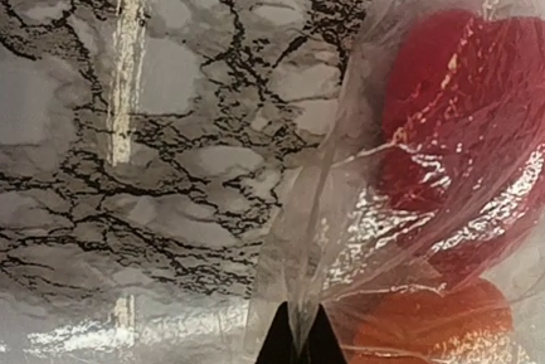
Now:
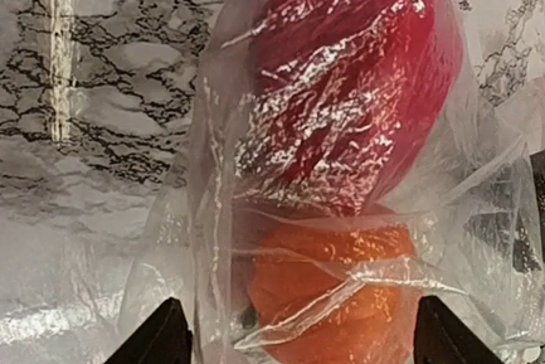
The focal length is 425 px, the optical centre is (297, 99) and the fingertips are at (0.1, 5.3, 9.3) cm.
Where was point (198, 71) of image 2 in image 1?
[282, 177]
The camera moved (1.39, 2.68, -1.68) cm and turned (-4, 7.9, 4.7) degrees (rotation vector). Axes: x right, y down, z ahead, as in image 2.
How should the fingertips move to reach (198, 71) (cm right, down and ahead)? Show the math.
In image 1: (282, 177)
Lens distortion: small
With the camera's turn undone = (282, 177) rotated by (4, -7.9, -4.7) degrees = (228, 151)
Disparity in y = 151 - 71 = 80 px
Pixels from centre = 151 - 99 = 52 px
Depth = (focal length × move down - pixels from centre × move ahead) / disparity = (425 × 2.68 - 52 × (-1.68)) / 80 = (1139 - (-87.36)) / 80 = 1226.36 / 80 = 15.3 cm
Right of the camera = (x - centre x) × depth / focal length = (198 - 297) × 15.3 / 425 = -3.6 cm
Down from the camera = (y - centre y) × depth / focal length = (71 - 99) × 15.3 / 425 = -1.0 cm
Offset = (right, down, depth) - fingertips = (-3.6, -1.0, 15.3) - (0.1, 5.3, 9.3) = (-3.7, -6.3, 6.0) cm
If I closed now, would that point be between the fingertips? no
